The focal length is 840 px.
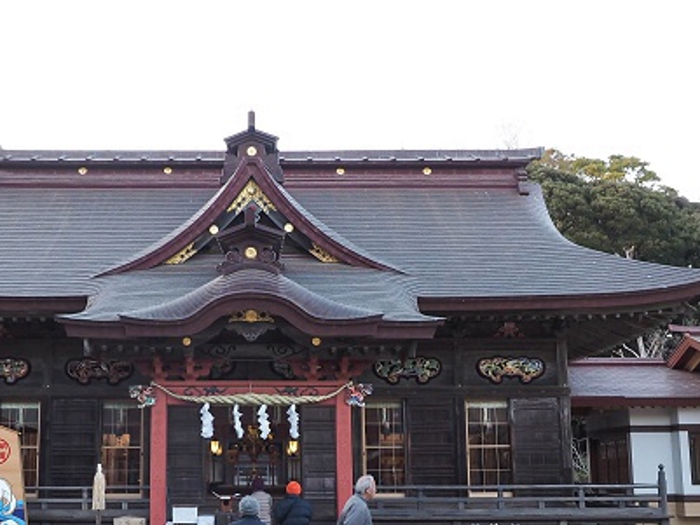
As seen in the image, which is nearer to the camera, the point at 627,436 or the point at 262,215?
the point at 262,215

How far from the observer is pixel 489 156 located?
77.5ft

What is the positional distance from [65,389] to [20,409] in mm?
1087

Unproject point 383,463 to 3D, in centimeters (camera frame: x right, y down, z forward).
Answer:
(68, 417, 1740)

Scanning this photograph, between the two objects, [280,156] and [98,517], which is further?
[280,156]

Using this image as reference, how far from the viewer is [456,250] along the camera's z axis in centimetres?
2020

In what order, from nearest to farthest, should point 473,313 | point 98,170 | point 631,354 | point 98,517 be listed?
1. point 98,517
2. point 473,313
3. point 98,170
4. point 631,354

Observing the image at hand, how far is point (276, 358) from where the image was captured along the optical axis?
15.7 m

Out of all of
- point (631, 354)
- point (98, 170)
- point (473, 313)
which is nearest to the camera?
point (473, 313)

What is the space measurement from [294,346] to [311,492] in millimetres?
2728

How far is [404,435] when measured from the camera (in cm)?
1753

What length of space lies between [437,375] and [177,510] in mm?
6438

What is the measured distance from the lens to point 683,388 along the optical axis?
22493mm

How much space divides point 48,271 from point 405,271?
786 centimetres

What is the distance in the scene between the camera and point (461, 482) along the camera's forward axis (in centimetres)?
1733

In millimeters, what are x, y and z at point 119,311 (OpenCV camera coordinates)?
(-4194, 881, 14981)

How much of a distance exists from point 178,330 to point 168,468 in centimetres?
332

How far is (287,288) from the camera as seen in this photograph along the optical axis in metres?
14.4

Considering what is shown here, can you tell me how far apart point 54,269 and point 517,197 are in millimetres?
12017

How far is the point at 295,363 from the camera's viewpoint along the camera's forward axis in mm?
14927

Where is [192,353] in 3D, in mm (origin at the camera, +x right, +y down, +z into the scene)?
(-2731, 1576, 14389)

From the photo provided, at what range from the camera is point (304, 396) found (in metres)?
14.5

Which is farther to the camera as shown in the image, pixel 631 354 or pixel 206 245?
pixel 631 354
